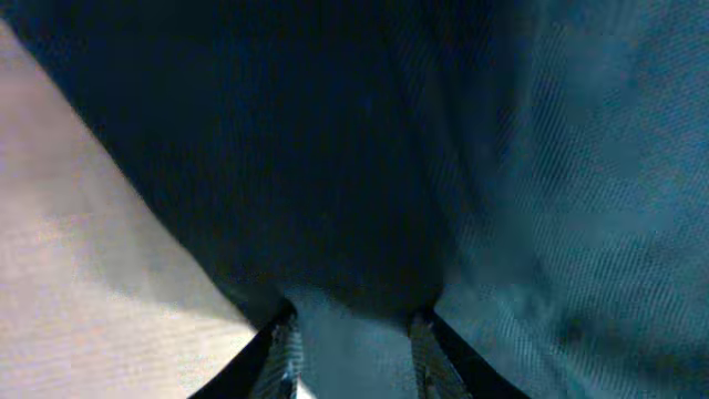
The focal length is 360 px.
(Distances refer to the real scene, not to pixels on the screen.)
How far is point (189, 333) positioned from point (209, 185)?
4.4 cm

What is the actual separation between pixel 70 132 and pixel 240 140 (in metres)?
0.035

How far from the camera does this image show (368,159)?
8.1cm

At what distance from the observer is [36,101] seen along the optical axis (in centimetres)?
7.1

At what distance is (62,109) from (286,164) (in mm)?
46

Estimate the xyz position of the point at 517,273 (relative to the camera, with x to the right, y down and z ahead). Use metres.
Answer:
(0.043, 0.019, 0.095)

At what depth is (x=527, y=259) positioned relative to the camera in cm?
9.4

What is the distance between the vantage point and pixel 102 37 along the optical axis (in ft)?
0.219

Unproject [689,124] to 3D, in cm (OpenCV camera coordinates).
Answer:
(7.6, -1.7, 8.2)

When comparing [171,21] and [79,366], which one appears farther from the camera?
[79,366]

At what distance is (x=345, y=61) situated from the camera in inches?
2.81

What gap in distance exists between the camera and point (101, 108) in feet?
0.236

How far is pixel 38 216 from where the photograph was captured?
0.080 meters

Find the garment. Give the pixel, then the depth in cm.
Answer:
(500,166), 8.4 cm

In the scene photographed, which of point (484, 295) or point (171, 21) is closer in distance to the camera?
point (171, 21)

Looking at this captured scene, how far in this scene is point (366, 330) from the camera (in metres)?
0.098

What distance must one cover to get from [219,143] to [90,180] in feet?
0.099
